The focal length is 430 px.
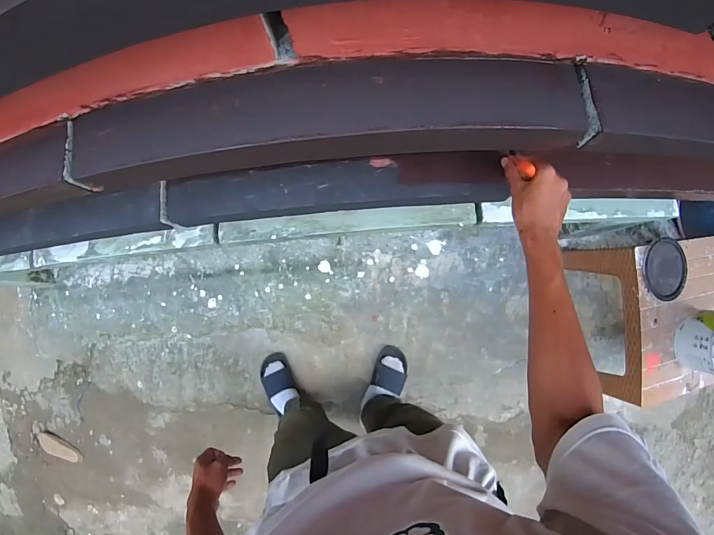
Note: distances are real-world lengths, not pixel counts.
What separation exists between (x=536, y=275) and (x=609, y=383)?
932 millimetres

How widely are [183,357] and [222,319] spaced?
0.22m

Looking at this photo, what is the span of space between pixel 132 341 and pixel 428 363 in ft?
3.71

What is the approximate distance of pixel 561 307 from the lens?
45.7 centimetres

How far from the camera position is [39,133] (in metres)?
0.42

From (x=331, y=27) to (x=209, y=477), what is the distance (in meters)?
0.66

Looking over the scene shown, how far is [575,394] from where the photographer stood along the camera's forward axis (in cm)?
38.5

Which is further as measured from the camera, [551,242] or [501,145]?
[501,145]

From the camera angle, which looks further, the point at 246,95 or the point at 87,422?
the point at 87,422

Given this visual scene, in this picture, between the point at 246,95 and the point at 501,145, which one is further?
the point at 501,145

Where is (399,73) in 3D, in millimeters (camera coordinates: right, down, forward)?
(47, -203, 417)

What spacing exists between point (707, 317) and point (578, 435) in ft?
3.15

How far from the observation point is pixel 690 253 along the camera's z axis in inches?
38.81

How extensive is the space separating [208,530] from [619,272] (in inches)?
46.82

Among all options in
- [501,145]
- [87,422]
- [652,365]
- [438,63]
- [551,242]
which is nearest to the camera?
[438,63]

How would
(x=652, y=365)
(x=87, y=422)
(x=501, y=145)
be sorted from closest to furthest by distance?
(x=501, y=145) < (x=652, y=365) < (x=87, y=422)

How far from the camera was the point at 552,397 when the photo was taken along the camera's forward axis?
40.2 centimetres

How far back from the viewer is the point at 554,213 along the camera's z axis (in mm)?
533

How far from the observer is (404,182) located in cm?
69.6

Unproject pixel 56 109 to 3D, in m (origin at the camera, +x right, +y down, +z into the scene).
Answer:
(-0.363, -0.201, 0.408)

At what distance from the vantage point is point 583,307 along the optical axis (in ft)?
4.70

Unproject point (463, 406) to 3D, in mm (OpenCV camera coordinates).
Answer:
(385, 491, 1454)

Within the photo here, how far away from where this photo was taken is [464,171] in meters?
0.69
